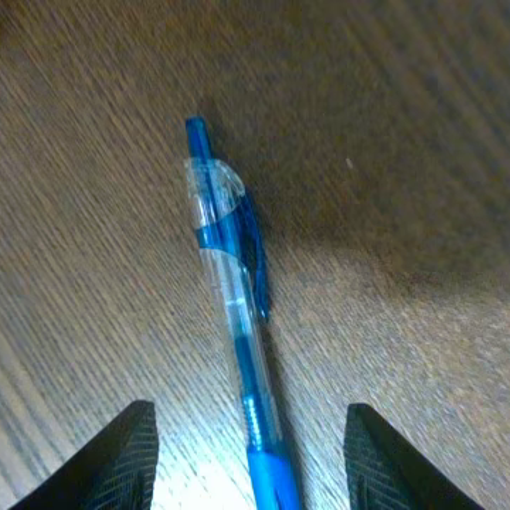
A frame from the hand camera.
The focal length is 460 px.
In the wrist camera view, aligning the jaws with the blue pen takes a move of zero inches to the left and one inch up.
In this image, the depth of the blue pen is roughly five inches.
